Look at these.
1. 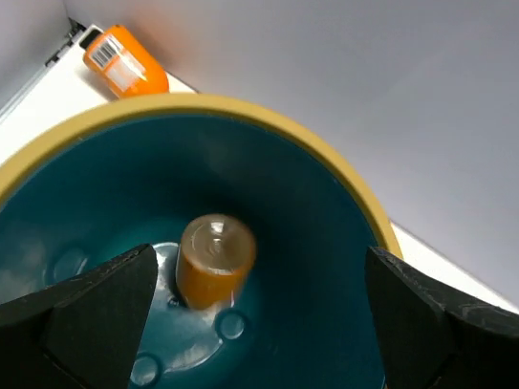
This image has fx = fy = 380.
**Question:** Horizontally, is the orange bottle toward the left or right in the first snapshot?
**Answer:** Left.

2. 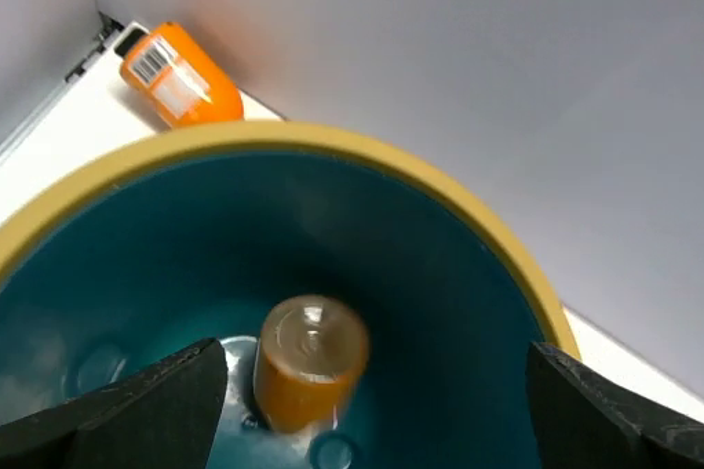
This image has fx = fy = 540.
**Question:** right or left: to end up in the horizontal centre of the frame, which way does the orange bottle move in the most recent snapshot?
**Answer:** Right.

